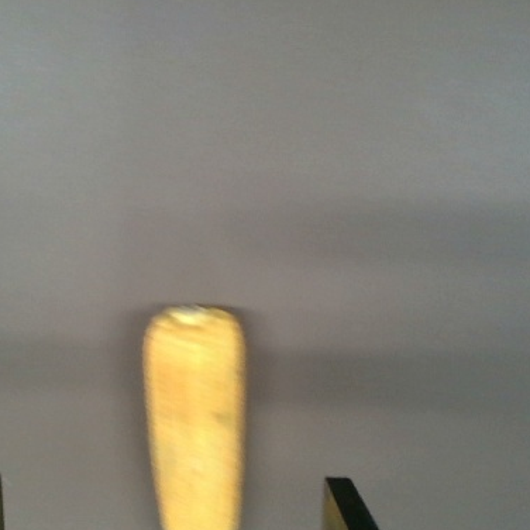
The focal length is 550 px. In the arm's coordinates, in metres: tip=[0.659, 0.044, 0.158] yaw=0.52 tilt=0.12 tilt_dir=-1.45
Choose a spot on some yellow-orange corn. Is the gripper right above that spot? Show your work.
Yellow-orange corn: pixel (192, 344)
Going straight down, the gripper lands at: (189, 360)
Gap right in the image ≈ 0.002 m
Gap up in the image ≈ 0.007 m
Image right, in the arm's axes = (cos(yaw), sin(yaw)) = (cos(0.52), sin(0.52)) = (0.868, 0.497)
Image up, in the arm's axes = (-sin(yaw), cos(yaw)) = (-0.497, 0.868)
Move = gap right × image right + gap up × image up = 0.002 × (0.868, 0.497) + 0.007 × (-0.497, 0.868) = (-0.002, 0.007) m
New position = tip + move = (0.659, 0.044) + (-0.002, 0.007) = (0.657, 0.051) m
Distance to move = √((-0.002)² + 0.007²) = 0.007 m
Lined up (within 0.02 m)? 0.007 < 0.02, so yes
